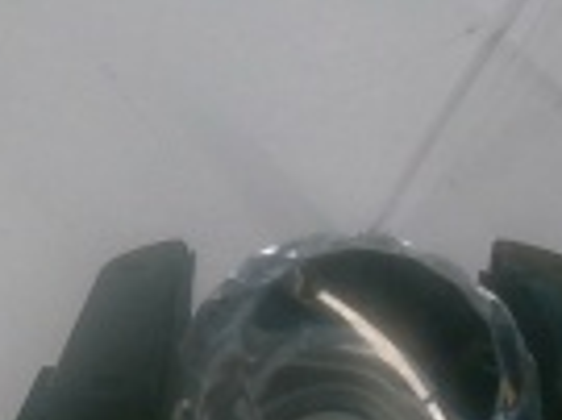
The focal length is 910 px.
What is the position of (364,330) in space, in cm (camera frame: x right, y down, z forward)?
(0.8, 1.2, 8.7)

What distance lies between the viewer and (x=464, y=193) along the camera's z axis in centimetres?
19.8

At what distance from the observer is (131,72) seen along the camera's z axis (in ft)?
0.69

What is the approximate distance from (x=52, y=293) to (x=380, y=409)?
103mm

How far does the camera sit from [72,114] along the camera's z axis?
0.20 m

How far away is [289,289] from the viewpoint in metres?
0.09

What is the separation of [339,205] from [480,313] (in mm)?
106

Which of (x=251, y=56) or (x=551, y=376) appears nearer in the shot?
(x=551, y=376)

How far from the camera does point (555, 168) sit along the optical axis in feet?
0.67

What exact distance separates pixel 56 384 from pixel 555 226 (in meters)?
0.14

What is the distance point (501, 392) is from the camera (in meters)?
0.08

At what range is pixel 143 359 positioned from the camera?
0.265ft

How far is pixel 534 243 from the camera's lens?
192 millimetres

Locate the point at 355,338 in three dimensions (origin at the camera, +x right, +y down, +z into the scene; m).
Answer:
(0.007, 0.013, 0.087)

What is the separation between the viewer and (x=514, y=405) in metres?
0.08

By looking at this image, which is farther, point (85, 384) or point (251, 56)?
point (251, 56)

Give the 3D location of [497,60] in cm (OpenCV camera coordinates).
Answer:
(5.2, -3.6, 22.4)

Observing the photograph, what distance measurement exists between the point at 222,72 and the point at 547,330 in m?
0.14

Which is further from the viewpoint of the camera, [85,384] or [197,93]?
[197,93]

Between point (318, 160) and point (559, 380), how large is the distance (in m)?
0.12

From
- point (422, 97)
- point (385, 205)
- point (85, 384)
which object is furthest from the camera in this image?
point (422, 97)

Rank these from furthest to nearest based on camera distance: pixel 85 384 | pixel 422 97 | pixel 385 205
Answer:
pixel 422 97 > pixel 385 205 > pixel 85 384
